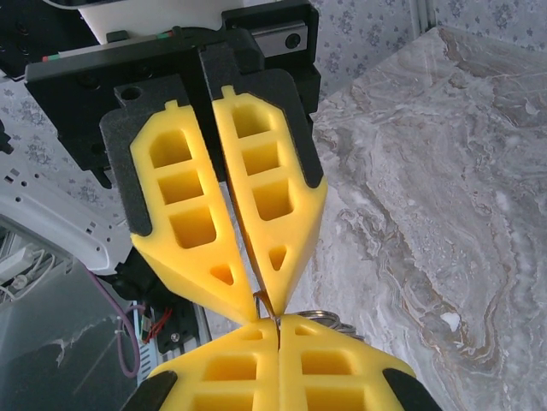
The spot at pixel (431, 175) is at a depth of 51.3 cm.
Of the spot at pixel (400, 170) and the spot at pixel (41, 181), the more distant from the viewpoint is the spot at pixel (400, 170).
The distance from the camera to the spot at pixel (210, 281) is 8.7 cm.
The straight-line distance between the spot at pixel (480, 222) and the spot at pixel (41, 181) is 55.6 cm.
In this image, the depth of the spot at pixel (164, 196) is roughly 9.6 cm.
From where the picture was taken, the spot at pixel (480, 222) is about 43.6 cm away.
The distance from the camera to the spot at pixel (101, 322) is 62.7 cm.
